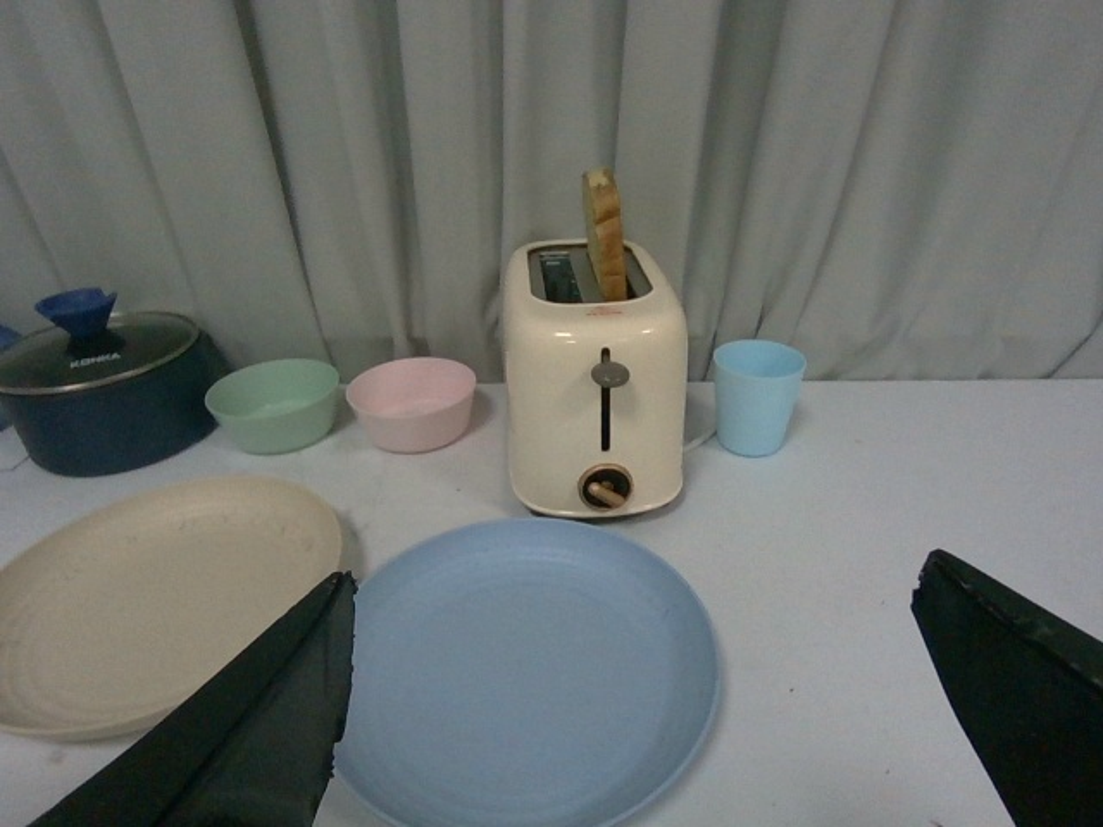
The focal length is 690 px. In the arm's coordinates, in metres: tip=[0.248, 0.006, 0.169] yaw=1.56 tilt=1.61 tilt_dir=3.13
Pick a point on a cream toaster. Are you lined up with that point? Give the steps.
Cream toaster: at (595, 366)
Where the gripper would land, going straight down: below the picture
Offset right in the picture ≈ 0.017 m
Offset up in the picture ≈ 0.337 m
Picture right, in the arm's axes = (cos(yaw), sin(yaw)) = (cos(1.56), sin(1.56)) = (0.011, 1.000)
Picture up, in the arm's axes = (-sin(yaw), cos(yaw)) = (-1.000, 0.011)
Move = offset right · picture right + offset up · picture up = 0.017 · (0.011, 1.000) + 0.337 · (-1.000, 0.011) = (-0.337, 0.021) m
New position = tip + move = (0.248, 0.006) + (-0.337, 0.021) = (-0.089, 0.027) m
Distance to move = √((-0.337)² + 0.021²) = 0.338 m
Lined up (within 0.02 m)? 0.338 ≥ 0.02, so no
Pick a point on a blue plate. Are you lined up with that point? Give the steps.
Blue plate: at (538, 664)
Where the gripper would land, going straight down: below the picture
Offset right in the picture ≈ -0.023 m
Offset up in the picture ≈ 0.211 m
Picture right, in the arm's axes = (cos(yaw), sin(yaw)) = (cos(1.56), sin(1.56)) = (0.011, 1.000)
Picture up, in the arm's axes = (-sin(yaw), cos(yaw)) = (-1.000, 0.011)
Move = offset right · picture right + offset up · picture up = -0.023 · (0.011, 1.000) + 0.211 · (-1.000, 0.011) = (-0.211, -0.021) m
New position = tip + move = (0.248, 0.006) + (-0.211, -0.021) = (0.037, -0.015) m
Distance to move = √((-0.211)² + (-0.021)²) = 0.212 m
Lined up (within 0.02 m)? 0.212 ≥ 0.02, so no
